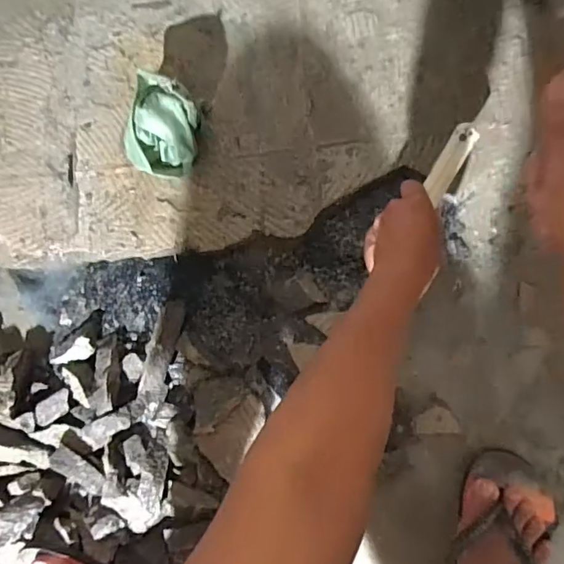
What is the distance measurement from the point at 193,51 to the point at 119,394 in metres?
0.453

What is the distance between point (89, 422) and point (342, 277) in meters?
0.366

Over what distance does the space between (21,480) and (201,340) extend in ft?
0.953

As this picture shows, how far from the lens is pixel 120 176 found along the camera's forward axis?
63.2cm

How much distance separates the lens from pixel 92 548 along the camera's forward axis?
0.600 metres

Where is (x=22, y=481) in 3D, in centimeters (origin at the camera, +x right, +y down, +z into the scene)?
(-33.3, 25.5, 62.4)

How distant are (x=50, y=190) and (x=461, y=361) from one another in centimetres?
56.8

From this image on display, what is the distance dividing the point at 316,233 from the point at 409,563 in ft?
1.381

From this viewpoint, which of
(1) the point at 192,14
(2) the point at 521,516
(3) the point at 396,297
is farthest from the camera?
(1) the point at 192,14

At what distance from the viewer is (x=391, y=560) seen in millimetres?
593

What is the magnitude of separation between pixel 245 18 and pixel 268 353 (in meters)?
0.426

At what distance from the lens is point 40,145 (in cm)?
64.9

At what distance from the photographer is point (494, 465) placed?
57.4cm

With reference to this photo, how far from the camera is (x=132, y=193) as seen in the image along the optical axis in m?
0.629

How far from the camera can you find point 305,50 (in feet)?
1.988

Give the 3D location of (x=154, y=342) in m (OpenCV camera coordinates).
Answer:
(-0.162, 0.077, 0.619)

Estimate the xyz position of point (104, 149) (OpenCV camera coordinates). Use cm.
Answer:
(-23.2, -17.3, 63.6)

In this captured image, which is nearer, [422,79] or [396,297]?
[396,297]

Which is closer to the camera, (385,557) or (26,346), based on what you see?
(385,557)

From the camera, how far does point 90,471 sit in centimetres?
60.4

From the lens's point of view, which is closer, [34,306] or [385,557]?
[385,557]

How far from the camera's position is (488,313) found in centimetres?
58.7

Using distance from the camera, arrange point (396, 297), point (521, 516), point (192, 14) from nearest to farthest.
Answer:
1. point (396, 297)
2. point (521, 516)
3. point (192, 14)
